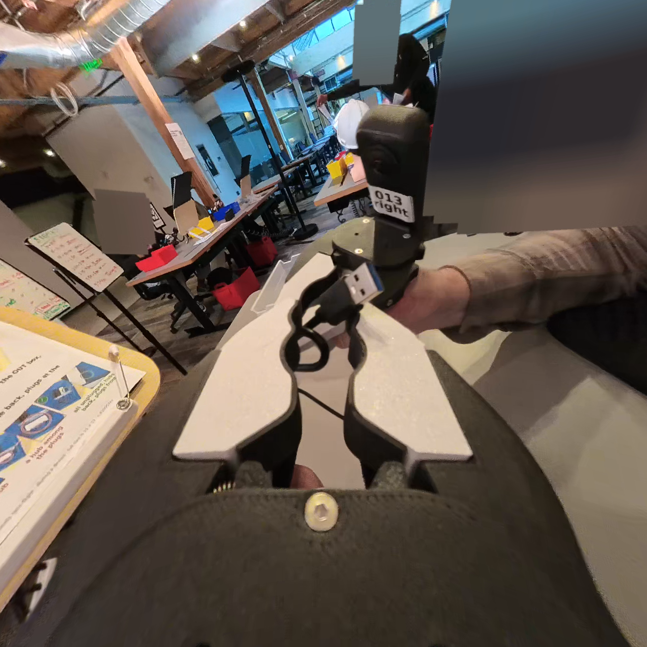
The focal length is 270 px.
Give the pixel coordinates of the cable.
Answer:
(325,351)

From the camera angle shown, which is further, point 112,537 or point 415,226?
point 415,226

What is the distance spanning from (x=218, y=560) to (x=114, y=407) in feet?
0.988

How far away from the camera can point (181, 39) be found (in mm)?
3304

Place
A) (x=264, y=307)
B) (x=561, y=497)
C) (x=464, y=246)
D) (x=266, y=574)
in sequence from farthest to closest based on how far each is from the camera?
(x=464, y=246)
(x=264, y=307)
(x=561, y=497)
(x=266, y=574)

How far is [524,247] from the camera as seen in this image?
1.012 ft

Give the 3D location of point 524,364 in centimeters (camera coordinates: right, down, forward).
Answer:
(24.8, 5.1, 33.5)

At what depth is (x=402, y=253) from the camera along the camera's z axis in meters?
0.206

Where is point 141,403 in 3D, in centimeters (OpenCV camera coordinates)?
(-20.4, 8.9, 30.4)

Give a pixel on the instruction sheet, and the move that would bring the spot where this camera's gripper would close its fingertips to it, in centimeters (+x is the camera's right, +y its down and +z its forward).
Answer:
(38,406), offset (-27.1, 8.9, 11.5)

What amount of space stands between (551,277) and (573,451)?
0.175 meters

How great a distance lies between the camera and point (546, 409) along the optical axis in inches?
11.32

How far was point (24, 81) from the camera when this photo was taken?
11.504ft

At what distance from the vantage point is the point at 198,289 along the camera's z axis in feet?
10.281

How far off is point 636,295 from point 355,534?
0.462m

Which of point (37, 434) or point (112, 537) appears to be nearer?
point (112, 537)

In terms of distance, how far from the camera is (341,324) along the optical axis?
18.1cm

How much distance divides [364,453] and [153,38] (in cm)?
528.4

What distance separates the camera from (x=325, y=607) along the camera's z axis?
0.128ft
